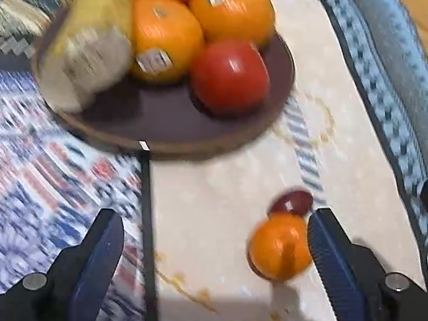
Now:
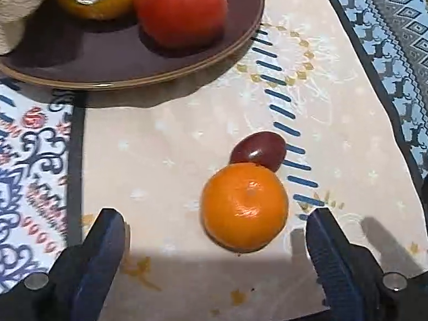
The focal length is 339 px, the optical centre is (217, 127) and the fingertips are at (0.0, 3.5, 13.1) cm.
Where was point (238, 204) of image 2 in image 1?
[280, 246]
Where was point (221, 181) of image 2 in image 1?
[263, 227]
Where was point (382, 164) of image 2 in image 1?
[387, 213]
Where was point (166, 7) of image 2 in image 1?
[220, 82]
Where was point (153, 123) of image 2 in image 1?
[206, 178]
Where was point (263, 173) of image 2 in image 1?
[294, 219]
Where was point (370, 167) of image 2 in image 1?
[378, 215]
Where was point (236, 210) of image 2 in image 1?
[278, 250]
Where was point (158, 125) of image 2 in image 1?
[211, 180]
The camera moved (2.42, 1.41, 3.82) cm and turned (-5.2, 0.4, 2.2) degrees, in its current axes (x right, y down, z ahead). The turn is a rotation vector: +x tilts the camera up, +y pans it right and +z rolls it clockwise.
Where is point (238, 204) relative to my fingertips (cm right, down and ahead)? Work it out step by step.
Match in image 1: (280, 246)
Lens distortion: too large to triangulate
Estimated depth ≈ 12.3 cm
Right of the camera = (x − centre x) × depth / focal length = (238 − 217) × 12.3 / 339 = 0.8 cm
Down from the camera = (y − centre y) × depth / focal length = (204 − 127) × 12.3 / 339 = 2.8 cm
From the fingertips = (right, down, depth) − fingertips = (0.8, 2.8, 12.3) − (0.0, 3.5, 13.1) = (0.8, -0.7, -0.8) cm
Between the fingers? yes
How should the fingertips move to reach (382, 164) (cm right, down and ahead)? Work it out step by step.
Match in image 1: (387, 213)
Lens distortion: too large to triangulate
Estimated depth ≈ 16.5 cm
Right of the camera ≈ 8.8 cm
Down from the camera ≈ 2.0 cm
From the fingertips = (right, down, depth) − fingertips = (8.8, 2.0, 16.5) − (0.0, 3.5, 13.1) = (8.8, -1.5, 3.4) cm
Between the fingers? no
